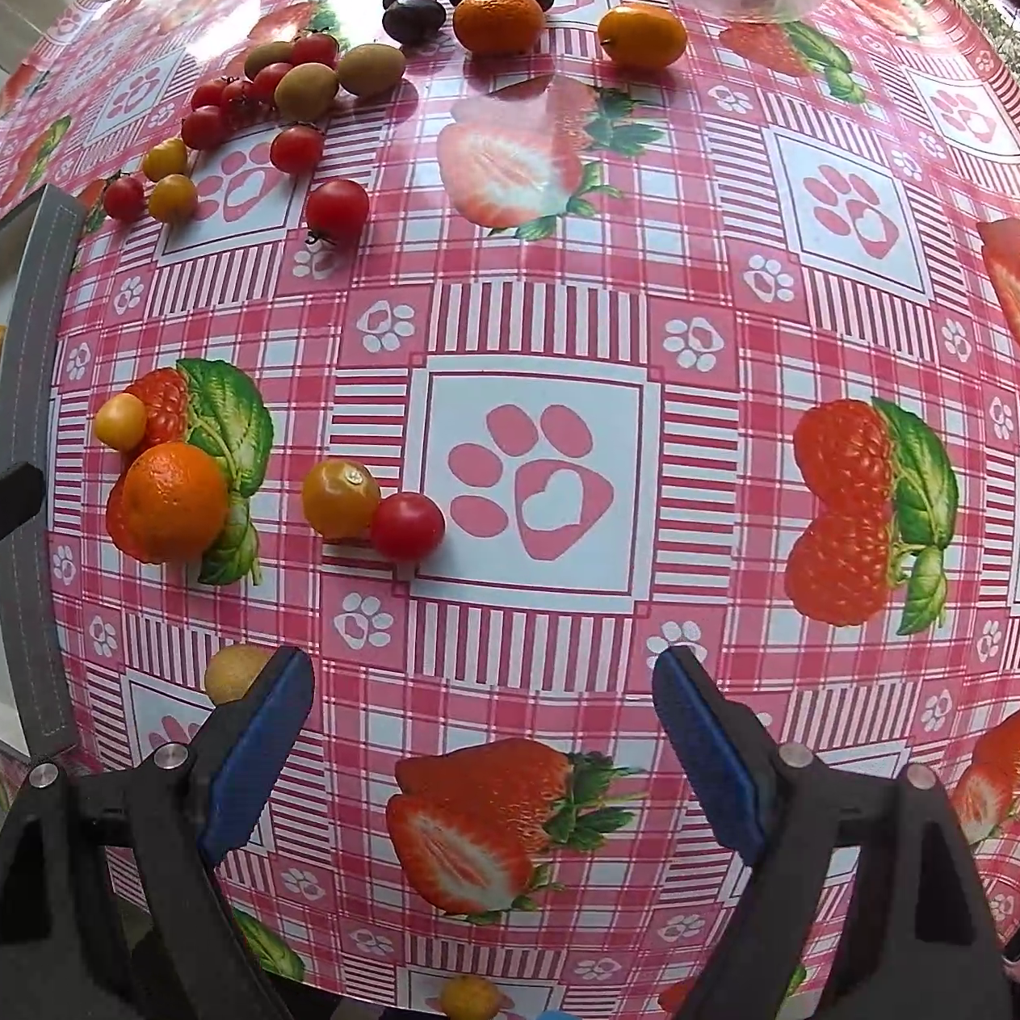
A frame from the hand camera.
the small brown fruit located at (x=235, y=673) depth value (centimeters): 13.7
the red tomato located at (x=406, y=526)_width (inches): 0.8
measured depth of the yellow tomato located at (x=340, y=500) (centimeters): 13.4
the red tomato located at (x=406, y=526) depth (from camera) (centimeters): 13.4
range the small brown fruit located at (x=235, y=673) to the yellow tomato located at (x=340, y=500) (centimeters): 6.6
